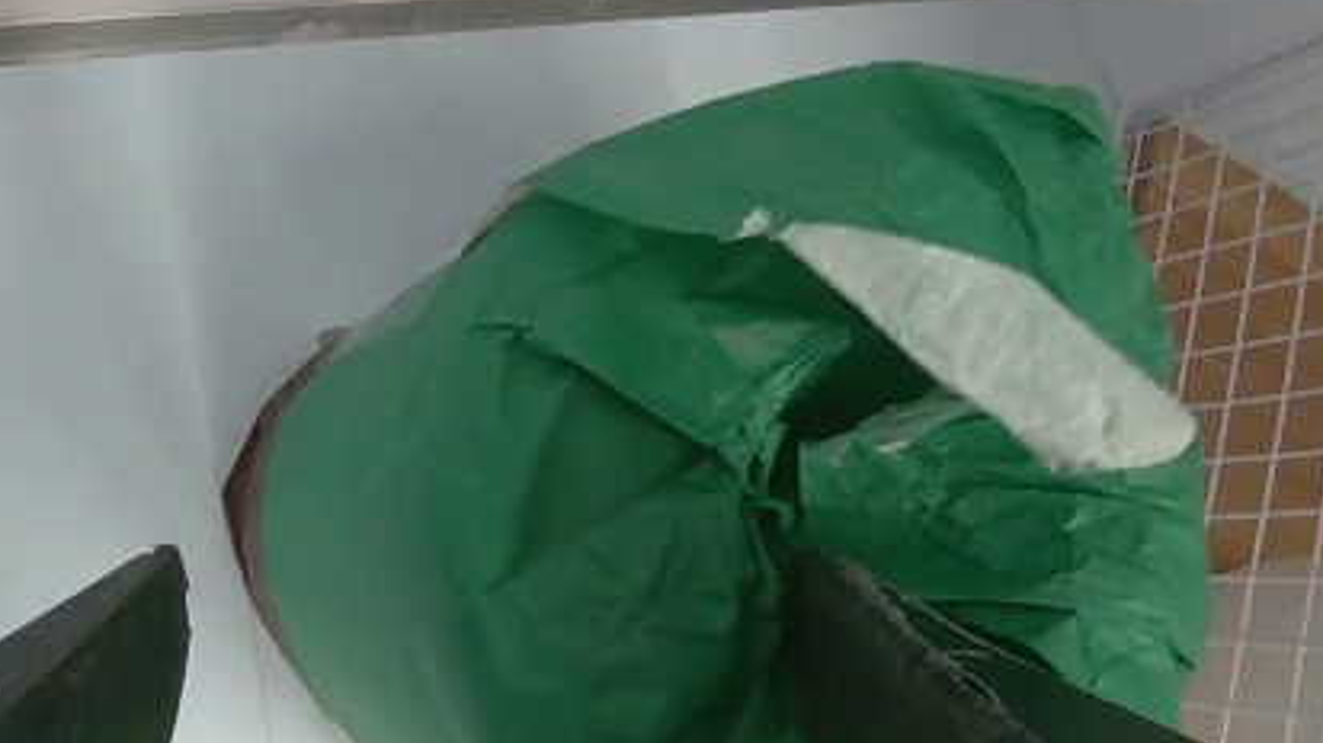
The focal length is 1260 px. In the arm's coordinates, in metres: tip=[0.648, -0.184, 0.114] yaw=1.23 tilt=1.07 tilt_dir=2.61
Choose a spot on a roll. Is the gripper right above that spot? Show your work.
Roll: pixel (648, 549)
Spot straight below the gripper: (482, 575)
Offset right in the image ≈ 0.007 m
Offset up in the image ≈ 0.001 m
Image right, in the arm's axes = (cos(yaw), sin(yaw)) = (cos(1.23), sin(1.23)) = (0.334, 0.942)
Image up, in the arm's axes = (-sin(yaw), cos(yaw)) = (-0.942, 0.334)
Move = offset right · image right + offset up · image up = 0.007 · (0.334, 0.942) + 0.001 · (-0.942, 0.334) = (0.001, 0.007) m
Goal = tip + move = (0.648, -0.184) + (0.001, 0.007) = (0.649, -0.177) m
Distance to move = √(0.001² + 0.007²) = 0.007 m
Lined up (within 0.02 m)? 0.007 < 0.02, so yes
